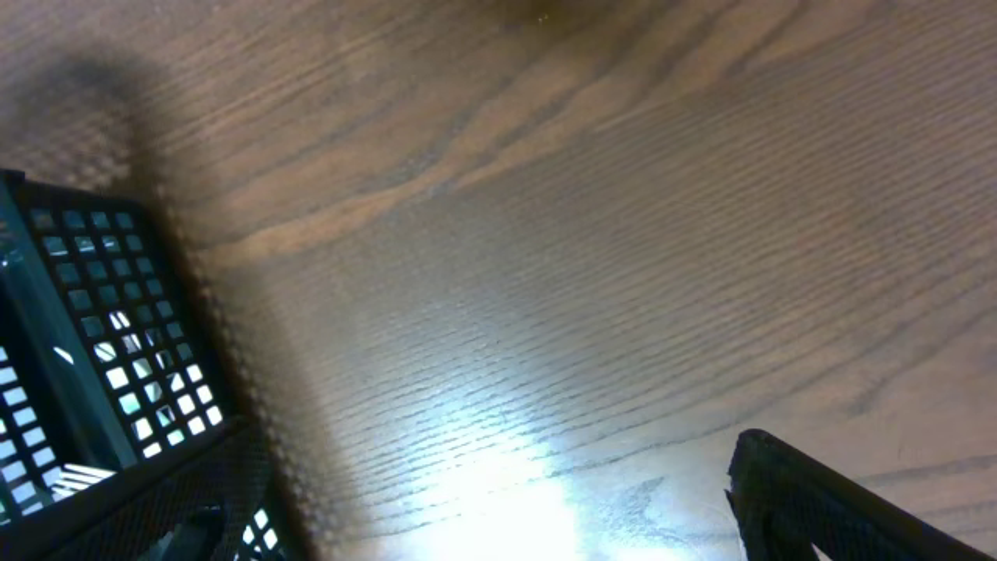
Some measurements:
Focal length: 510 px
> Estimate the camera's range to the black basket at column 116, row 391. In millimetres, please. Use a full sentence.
The black basket has a depth from the camera of 209 millimeters.
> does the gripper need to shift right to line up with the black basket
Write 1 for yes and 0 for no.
0
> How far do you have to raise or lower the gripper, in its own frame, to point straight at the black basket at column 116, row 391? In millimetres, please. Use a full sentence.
The up/down offset of the black basket at column 116, row 391 from the tool axis, in the gripper frame, is 59 millimeters down.
